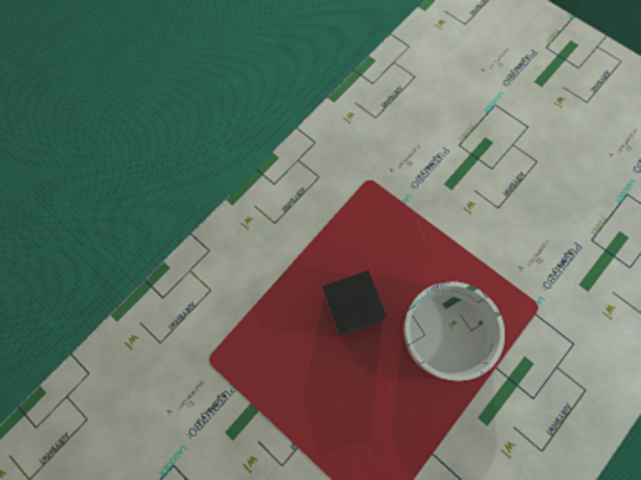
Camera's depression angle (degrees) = 73
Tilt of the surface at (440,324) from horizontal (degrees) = 0
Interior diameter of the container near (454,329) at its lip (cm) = 9.1
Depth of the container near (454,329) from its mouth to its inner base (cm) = 3.9
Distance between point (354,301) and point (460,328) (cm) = 12.8
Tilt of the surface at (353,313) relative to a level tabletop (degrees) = 0
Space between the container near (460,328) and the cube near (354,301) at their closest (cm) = 2.1
